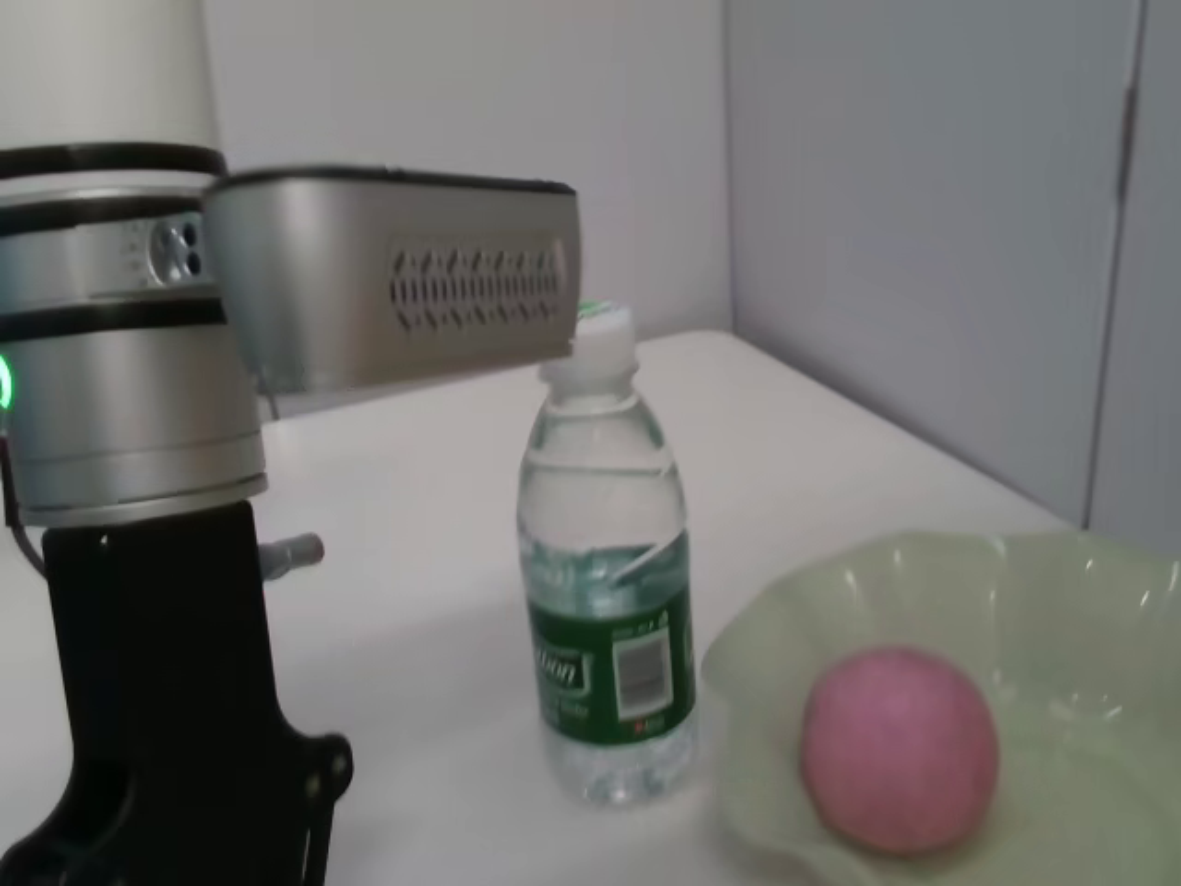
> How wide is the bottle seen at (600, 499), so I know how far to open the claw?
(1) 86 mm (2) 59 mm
(2)
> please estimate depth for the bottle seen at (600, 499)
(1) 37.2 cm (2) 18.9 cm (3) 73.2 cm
(1)
